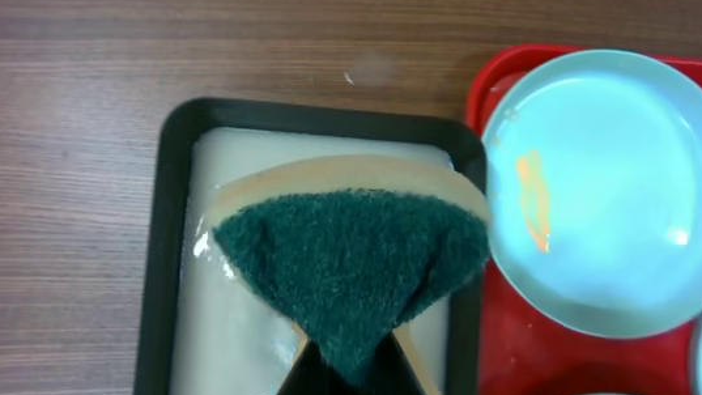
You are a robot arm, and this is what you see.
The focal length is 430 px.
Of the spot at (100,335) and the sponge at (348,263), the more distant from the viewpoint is the spot at (100,335).
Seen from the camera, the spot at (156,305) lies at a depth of 23.7 centimetres.
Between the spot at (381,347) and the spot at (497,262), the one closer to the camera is the spot at (381,347).
